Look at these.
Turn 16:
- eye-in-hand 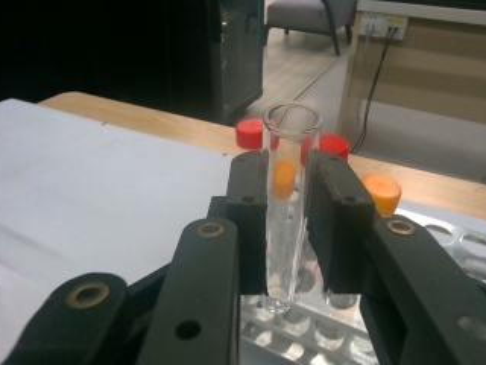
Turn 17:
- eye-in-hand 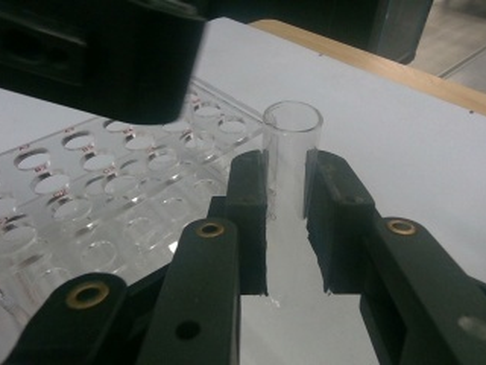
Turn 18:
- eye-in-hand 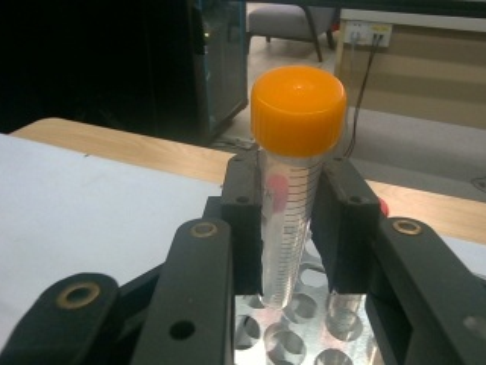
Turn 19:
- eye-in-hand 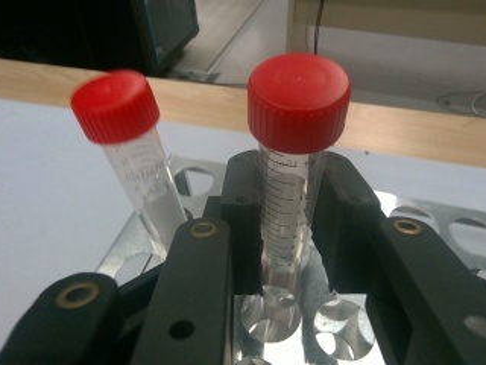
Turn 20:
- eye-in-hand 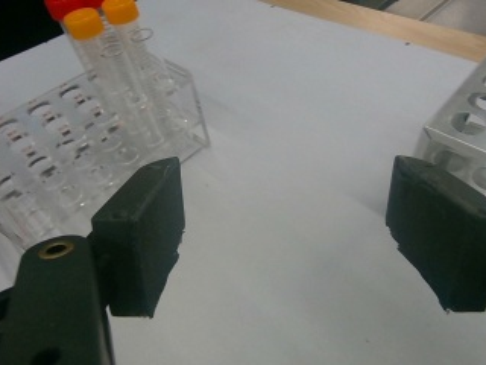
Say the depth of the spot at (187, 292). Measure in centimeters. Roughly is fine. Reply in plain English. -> The spot at (187, 292) lies at roughly 21 cm from the camera.
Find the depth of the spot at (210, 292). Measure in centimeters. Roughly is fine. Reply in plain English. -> The camera is separated from the spot at (210, 292) by 21 cm.
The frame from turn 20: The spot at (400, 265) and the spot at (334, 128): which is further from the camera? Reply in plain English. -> Of the spot at (400, 265) and the spot at (334, 128), the more remote from the camera is the spot at (334, 128).
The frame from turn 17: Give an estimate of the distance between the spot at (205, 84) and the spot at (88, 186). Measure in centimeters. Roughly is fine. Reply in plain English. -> Straight-line distance, the spot at (205, 84) to the spot at (88, 186): 24 cm.
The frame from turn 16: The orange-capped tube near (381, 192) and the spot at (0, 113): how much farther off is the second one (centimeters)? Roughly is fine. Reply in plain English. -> The camera's distance to the spot at (0, 113) is greater than its distance to the orange-capped tube near (381, 192) by 37 cm.
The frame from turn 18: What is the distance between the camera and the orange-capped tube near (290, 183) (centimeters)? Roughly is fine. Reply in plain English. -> Seen from the camera, the orange-capped tube near (290, 183) lies at a depth of 7 cm.
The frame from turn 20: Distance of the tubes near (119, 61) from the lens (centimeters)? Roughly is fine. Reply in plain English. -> Measured from the camera, the tubes near (119, 61) are 23 cm away.
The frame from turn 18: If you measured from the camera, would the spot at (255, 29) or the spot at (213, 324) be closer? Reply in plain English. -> Of the spot at (255, 29) and the spot at (213, 324), the one in front from the camera's view is the spot at (213, 324).
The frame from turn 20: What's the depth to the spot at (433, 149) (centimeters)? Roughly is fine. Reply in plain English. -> The camera's distance to the spot at (433, 149) comes out to 18 cm.
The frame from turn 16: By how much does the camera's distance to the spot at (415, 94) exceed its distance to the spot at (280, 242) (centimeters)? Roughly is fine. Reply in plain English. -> Relative to the camera, the spot at (415, 94) is deeper than the spot at (280, 242) by 122 cm.
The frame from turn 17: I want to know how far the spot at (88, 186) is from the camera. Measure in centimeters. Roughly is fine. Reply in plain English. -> The camera's distance to the spot at (88, 186) comes out to 17 cm.
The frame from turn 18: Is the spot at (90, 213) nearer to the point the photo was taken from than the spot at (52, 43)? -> Yes
